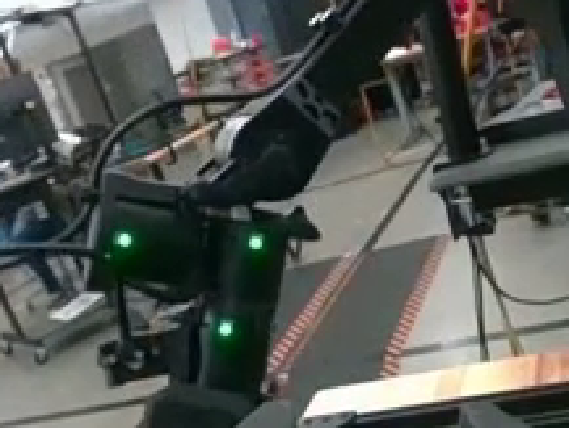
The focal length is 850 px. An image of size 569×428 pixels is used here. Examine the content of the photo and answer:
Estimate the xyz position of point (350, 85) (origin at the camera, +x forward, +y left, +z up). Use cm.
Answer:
(54.2, -4.1, 8.0)

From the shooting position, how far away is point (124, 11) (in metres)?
5.73

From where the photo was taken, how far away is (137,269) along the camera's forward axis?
540 mm

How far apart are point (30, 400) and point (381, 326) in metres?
1.77

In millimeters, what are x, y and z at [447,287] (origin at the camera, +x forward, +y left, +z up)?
(3367, -648, -295)

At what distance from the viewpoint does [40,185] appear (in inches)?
180.72

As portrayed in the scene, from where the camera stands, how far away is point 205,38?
5.82 meters

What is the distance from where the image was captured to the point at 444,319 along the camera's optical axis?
10.148 feet

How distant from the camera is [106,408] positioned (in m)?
3.48

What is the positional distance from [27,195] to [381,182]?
2053 millimetres

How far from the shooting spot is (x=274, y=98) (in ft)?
1.76

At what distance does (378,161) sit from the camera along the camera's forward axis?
5.64m

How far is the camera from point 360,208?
4.92 metres

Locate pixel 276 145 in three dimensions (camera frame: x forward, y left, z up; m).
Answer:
(0.539, 0.005, 0.042)

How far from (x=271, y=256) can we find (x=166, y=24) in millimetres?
5420
